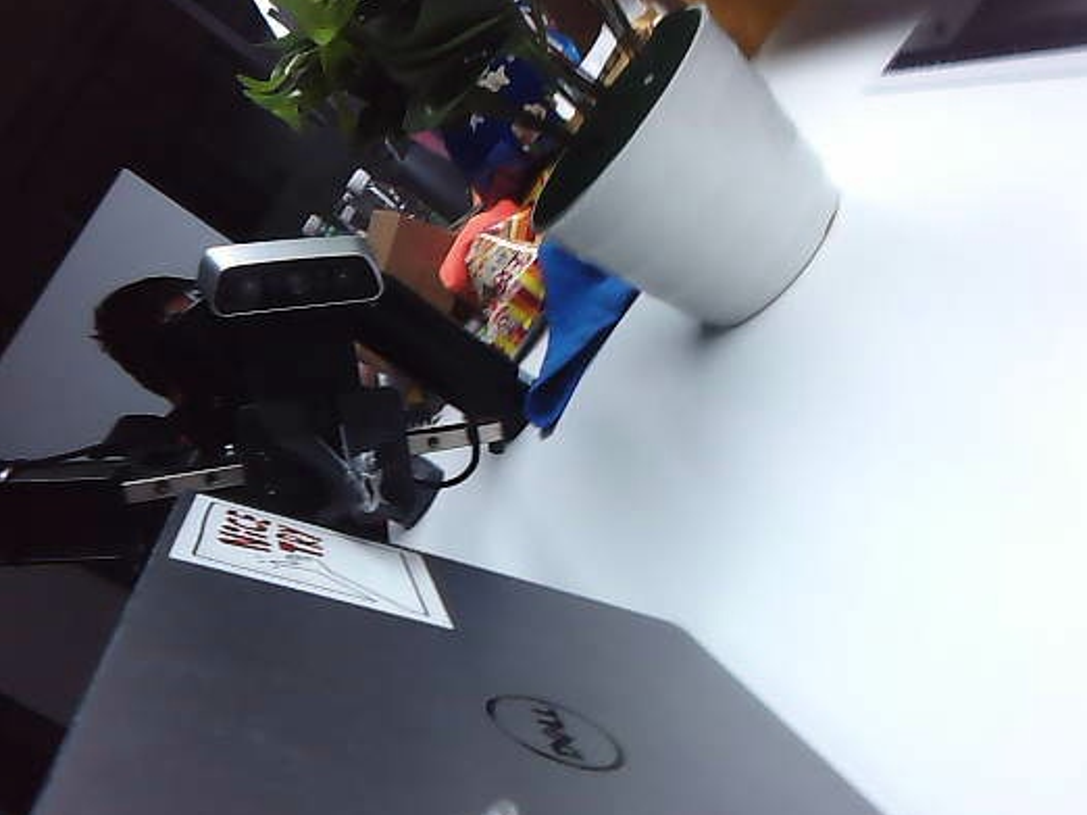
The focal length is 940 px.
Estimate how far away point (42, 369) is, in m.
2.142
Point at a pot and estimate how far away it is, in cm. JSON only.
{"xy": [698, 165], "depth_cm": 45.9}
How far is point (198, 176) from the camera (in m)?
3.187
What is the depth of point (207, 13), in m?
3.073
